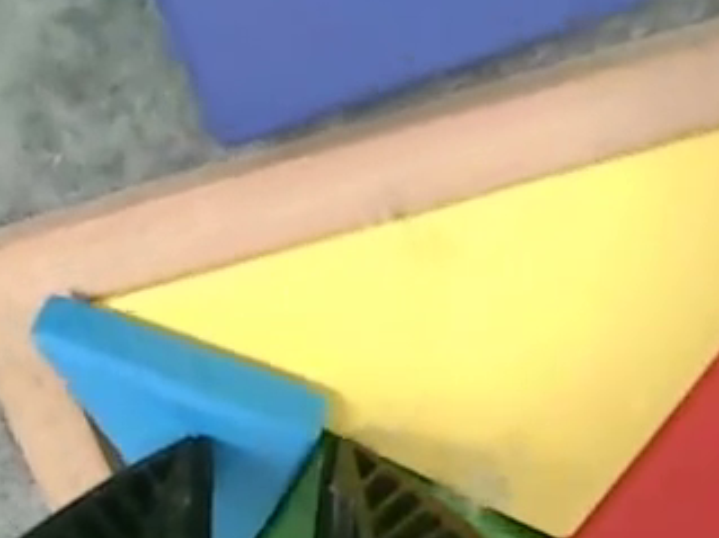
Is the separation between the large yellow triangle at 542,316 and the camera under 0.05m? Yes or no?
no

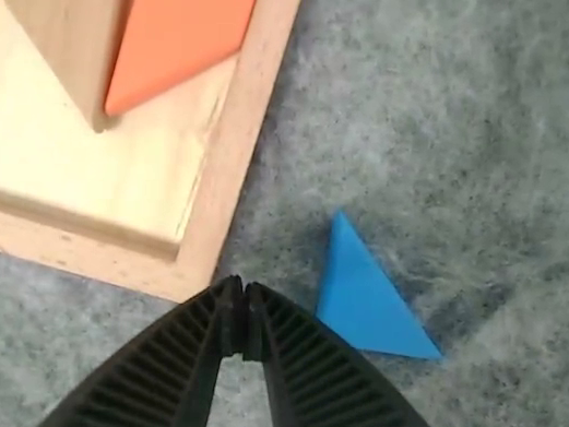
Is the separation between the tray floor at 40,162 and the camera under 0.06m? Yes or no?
no

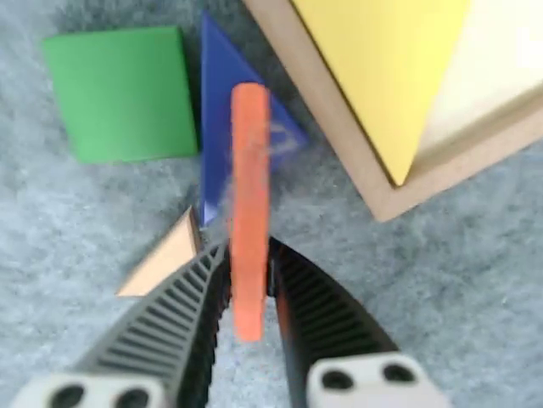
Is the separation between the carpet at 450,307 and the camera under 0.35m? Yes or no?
yes

